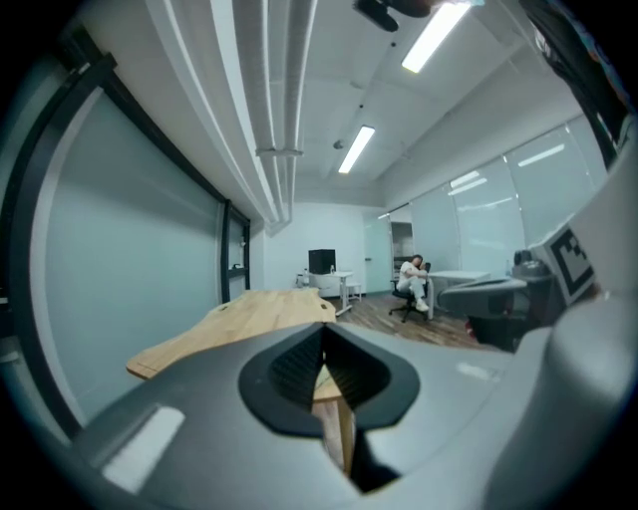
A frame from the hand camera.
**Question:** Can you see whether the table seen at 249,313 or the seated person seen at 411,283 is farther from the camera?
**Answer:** The seated person

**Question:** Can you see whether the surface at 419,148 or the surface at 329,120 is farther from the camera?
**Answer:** The surface at 419,148

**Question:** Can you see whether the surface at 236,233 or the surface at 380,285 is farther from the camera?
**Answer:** The surface at 380,285

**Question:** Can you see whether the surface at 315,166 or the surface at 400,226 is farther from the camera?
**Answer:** The surface at 400,226

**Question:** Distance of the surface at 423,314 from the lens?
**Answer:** 2.3 meters

